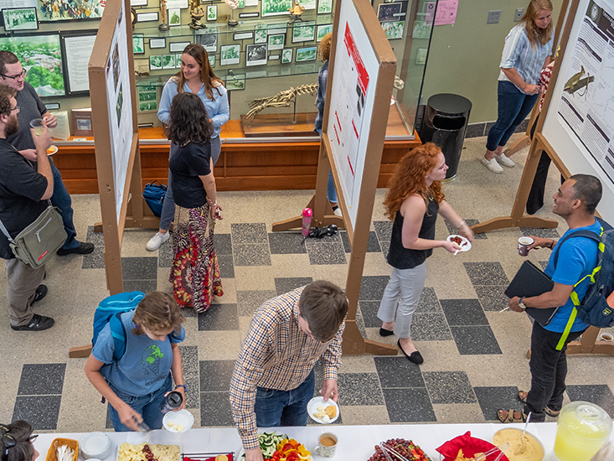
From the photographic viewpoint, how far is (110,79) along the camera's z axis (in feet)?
12.3

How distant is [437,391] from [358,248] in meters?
1.11

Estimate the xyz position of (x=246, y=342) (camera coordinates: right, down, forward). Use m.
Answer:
(-0.26, 0.47, 2.92)

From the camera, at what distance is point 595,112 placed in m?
4.87

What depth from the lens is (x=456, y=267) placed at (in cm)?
575

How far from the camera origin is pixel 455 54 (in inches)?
287

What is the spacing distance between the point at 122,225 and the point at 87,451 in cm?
167

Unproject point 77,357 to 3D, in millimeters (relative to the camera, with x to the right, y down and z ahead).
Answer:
(-1551, 863, 4544)

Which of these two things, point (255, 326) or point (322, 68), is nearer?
point (255, 326)

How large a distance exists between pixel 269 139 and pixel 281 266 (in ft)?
4.39

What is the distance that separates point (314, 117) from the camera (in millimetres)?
6430

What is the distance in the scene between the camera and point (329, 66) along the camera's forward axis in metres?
5.10

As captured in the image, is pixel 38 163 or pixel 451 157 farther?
pixel 451 157

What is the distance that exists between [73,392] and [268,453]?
6.12ft

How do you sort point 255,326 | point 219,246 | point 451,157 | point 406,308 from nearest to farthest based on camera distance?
point 255,326 → point 406,308 → point 219,246 → point 451,157

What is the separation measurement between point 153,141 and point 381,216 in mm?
2149

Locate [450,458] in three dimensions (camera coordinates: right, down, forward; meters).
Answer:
(0.58, 0.95, 2.99)

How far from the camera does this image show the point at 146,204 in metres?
5.91

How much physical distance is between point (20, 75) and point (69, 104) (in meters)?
1.35

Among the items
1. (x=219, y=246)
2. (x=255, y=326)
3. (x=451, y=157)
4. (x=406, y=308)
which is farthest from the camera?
(x=451, y=157)

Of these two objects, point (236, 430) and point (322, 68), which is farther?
point (322, 68)

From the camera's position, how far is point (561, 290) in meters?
3.84

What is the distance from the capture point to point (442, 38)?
281 inches
